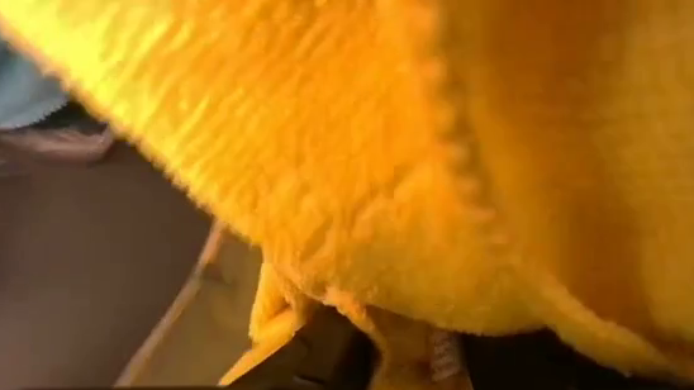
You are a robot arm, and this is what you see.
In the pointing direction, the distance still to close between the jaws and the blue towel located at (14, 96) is 6.0 cm.
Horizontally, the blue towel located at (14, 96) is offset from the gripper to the left.
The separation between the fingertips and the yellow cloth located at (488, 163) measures 5.5 cm.
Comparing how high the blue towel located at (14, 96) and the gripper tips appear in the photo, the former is higher.
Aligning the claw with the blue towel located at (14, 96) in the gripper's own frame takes 14.3 cm to the left and 4.9 cm up.
